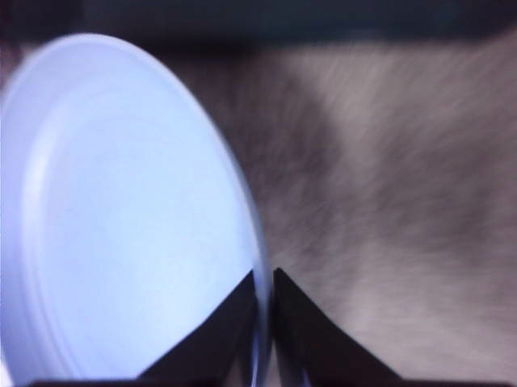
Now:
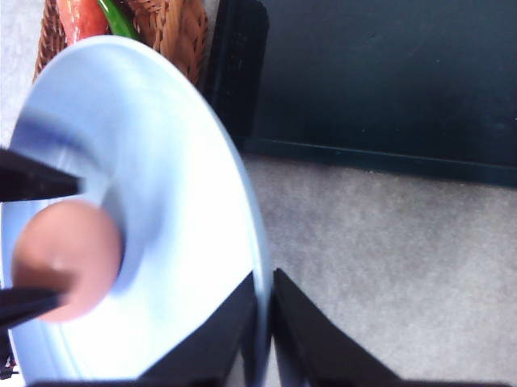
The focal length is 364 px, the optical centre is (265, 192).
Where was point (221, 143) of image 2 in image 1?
moved
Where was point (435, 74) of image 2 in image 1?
out of view
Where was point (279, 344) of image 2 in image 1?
on the gripper
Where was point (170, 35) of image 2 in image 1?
out of view
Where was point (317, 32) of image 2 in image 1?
out of view
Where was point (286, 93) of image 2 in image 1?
out of view
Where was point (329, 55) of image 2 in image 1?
out of view
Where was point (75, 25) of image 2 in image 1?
out of view
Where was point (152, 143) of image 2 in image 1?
out of view
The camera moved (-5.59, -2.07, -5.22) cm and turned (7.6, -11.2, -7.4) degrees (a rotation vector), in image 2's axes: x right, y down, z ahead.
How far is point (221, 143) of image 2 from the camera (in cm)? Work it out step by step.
Match in image 1: it moved, so can't triangulate
Estimated depth ≈ 10.3 cm
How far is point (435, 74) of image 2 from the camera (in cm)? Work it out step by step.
Match in image 1: out of view, so can't triangulate
Estimated depth ≈ 20.5 cm
